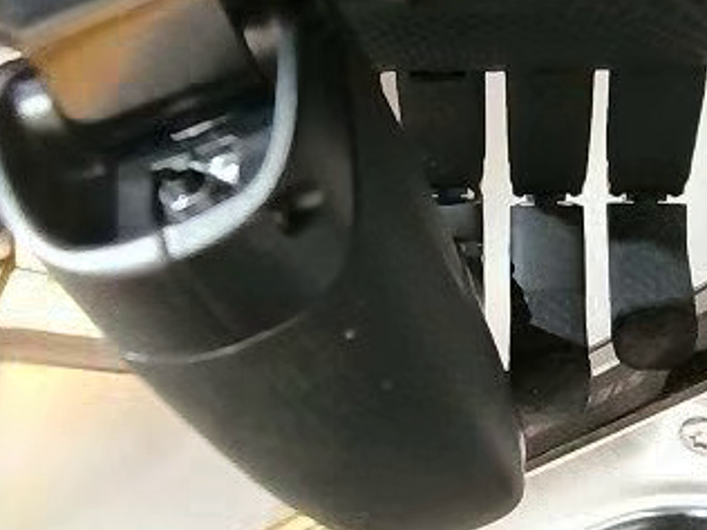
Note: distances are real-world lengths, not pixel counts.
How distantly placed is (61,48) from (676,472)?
0.094 metres

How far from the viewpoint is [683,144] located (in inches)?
4.60

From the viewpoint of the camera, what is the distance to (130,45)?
0.058 m

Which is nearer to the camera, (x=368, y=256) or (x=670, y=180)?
(x=368, y=256)

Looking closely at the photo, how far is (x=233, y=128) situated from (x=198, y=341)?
0.062 ft

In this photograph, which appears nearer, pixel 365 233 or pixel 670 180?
pixel 365 233

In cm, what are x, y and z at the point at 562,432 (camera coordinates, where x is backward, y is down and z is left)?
(-10.6, 2.8, -3.4)

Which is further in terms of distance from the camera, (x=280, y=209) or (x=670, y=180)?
(x=670, y=180)

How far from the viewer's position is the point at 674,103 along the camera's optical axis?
0.112 m

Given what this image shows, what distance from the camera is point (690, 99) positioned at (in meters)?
0.111

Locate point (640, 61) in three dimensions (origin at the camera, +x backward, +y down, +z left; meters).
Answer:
(-0.076, -0.024, -0.033)

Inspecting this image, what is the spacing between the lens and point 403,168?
6.6 cm

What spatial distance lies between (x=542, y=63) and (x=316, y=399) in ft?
0.147

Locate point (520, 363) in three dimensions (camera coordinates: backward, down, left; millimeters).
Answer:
(-115, 17, -29)

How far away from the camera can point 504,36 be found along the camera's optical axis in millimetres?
70

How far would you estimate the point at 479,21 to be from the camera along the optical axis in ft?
0.217

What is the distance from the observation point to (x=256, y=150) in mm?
56

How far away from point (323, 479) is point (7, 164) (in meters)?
0.044

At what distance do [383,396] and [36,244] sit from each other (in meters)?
0.033

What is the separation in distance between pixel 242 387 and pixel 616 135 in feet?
0.289

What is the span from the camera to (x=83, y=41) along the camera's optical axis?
0.192 feet
